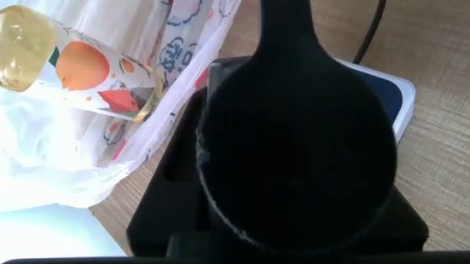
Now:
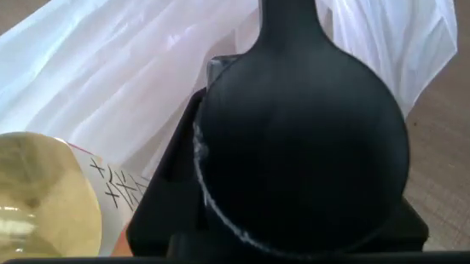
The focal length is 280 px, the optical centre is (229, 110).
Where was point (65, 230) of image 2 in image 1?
[36, 35]
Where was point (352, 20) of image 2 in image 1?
out of view
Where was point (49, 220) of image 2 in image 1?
[27, 31]
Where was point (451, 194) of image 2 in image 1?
[314, 4]
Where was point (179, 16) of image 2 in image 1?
out of view
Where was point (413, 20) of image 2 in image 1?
out of view
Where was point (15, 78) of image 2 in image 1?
out of view
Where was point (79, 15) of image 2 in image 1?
out of view
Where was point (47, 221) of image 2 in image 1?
[26, 31]
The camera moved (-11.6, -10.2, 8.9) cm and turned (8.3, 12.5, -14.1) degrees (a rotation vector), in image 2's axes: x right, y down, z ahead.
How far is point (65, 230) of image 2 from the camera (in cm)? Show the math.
Same point in image 1: (36, 35)
Lens distortion: small
Without the rotation = (36, 35) rotated by (-8.3, -12.5, 14.1) degrees = (-34, 8)
Disparity in y = 8 - 230 = -222 px
Pixels from centre = 8 - 110 = -102 px
Depth = (focal length * move down - pixels from centre * move ahead) / disparity = (280 * (-10.2) - (-102) * 8.9) / (-222) = (-2856 - (-907.8)) / (-222) = -1948.2 / (-222) = 8.8 cm
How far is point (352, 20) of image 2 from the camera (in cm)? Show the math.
Same point in image 1: out of view, so can't triangulate
Estimated depth ~ 19.6 cm
